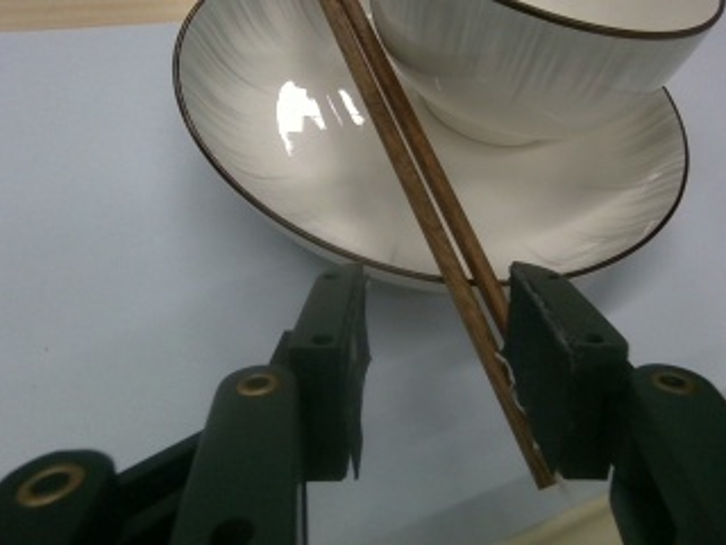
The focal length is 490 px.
What's the depth to pixel (588, 446)? [metres] Reply in plain English.
Somewhere near 0.071 m.
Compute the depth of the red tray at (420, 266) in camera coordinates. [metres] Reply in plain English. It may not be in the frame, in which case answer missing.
missing
Estimate the camera's range to the shallow white ribbed plate at (284, 171). [metres] Reply in plain English. It may not be in the frame, in which case answer missing.
I'd estimate 0.169 m.
Which is at a greater distance from the camera, pixel (21, 42) or pixel (28, 303)? Reply in plain English.
It would be pixel (21, 42).
